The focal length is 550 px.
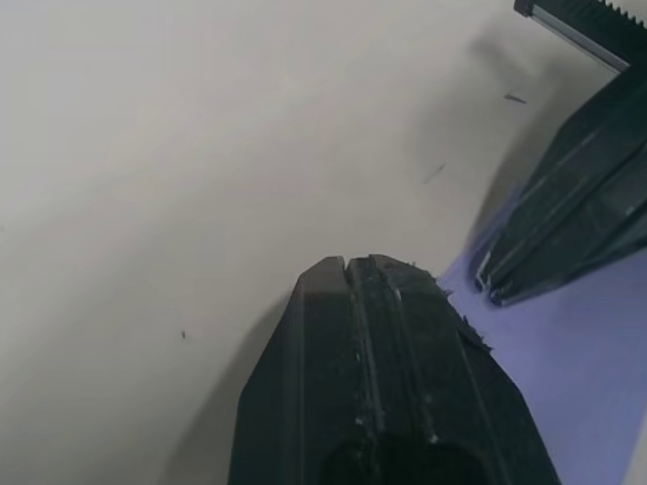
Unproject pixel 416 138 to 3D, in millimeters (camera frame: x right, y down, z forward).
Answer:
(25, -27, 144)

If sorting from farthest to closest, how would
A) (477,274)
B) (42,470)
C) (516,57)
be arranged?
(516,57) → (477,274) → (42,470)

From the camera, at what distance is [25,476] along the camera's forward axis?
0.278 ft

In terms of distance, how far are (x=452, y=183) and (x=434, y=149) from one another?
1.2 centimetres

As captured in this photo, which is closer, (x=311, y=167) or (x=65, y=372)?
(x=65, y=372)

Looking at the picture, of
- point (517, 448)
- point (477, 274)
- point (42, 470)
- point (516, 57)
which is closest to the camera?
point (517, 448)

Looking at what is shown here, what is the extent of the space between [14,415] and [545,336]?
0.101m

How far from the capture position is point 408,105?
15.1 centimetres

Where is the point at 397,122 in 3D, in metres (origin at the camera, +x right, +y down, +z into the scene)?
(0.020, -0.032, 0.146)

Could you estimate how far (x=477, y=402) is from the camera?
6.1cm

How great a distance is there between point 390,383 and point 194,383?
47 millimetres

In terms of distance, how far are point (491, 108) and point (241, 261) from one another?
0.091m

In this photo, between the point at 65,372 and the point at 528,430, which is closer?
the point at 528,430

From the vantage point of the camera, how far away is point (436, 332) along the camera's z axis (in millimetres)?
67

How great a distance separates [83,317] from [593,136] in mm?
110

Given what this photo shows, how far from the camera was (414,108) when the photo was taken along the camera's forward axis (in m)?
0.151

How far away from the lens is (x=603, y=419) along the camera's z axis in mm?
108

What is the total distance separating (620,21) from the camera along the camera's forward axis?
0.139 metres

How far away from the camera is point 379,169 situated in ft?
0.441

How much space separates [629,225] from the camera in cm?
10.9

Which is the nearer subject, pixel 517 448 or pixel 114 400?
pixel 517 448

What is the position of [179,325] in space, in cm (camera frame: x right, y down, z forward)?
(-2.7, 1.5, 10.2)
